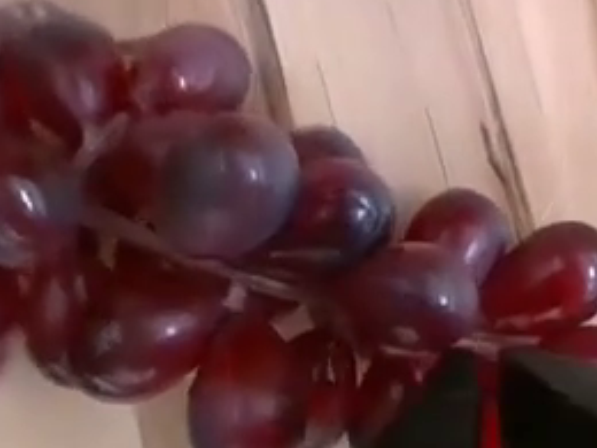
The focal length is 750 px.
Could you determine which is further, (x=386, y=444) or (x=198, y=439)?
(x=198, y=439)

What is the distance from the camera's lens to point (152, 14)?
0.470 feet

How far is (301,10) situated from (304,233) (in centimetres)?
4.3

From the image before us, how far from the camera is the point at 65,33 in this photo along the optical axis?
13.0cm

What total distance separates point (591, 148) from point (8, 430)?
12.5 centimetres

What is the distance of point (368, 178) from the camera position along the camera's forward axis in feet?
0.392

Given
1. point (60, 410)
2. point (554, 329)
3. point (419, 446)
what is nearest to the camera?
point (419, 446)

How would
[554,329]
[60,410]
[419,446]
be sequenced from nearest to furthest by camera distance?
[419,446] < [554,329] < [60,410]

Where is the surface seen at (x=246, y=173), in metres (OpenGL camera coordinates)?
(-0.007, 0.007, -0.114)

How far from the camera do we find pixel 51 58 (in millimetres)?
128

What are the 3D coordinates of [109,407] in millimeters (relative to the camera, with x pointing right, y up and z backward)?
(-36, -36, -150)

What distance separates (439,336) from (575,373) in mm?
28

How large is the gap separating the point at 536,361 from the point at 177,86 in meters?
0.073

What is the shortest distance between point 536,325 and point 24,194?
8.4cm

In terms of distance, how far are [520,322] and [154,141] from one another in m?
0.064

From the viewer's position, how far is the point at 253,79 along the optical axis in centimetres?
13.9

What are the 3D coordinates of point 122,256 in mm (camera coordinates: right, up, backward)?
(-29, -6, -132)

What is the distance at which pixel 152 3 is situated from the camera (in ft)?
0.469

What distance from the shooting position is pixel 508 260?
4.70 inches

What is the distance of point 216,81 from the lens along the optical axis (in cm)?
12.9

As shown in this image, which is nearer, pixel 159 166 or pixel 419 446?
pixel 419 446

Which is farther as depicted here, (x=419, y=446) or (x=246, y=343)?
(x=246, y=343)

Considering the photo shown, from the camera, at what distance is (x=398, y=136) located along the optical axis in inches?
5.21
